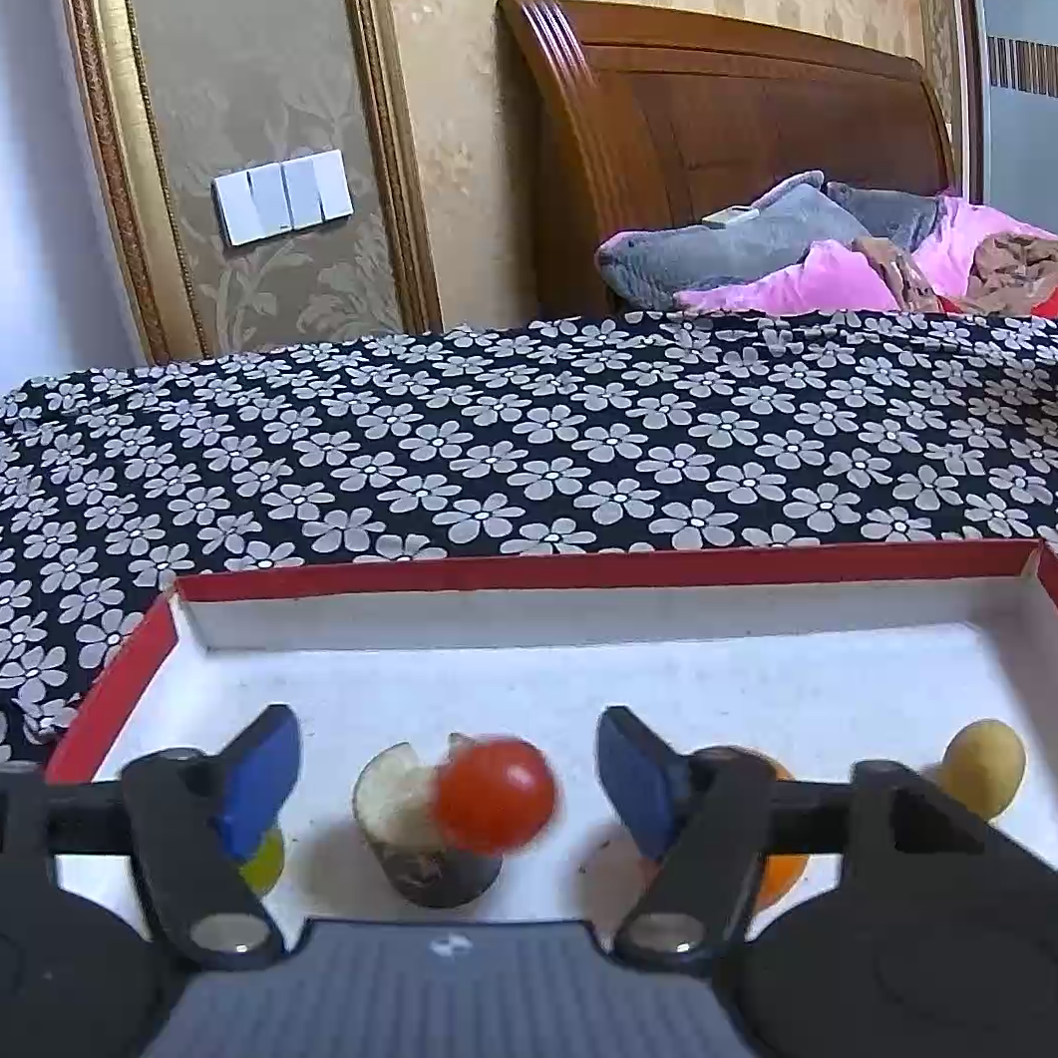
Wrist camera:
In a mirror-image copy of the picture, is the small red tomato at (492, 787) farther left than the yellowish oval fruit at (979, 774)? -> No.
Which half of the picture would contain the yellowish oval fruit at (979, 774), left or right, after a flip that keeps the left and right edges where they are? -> Right.
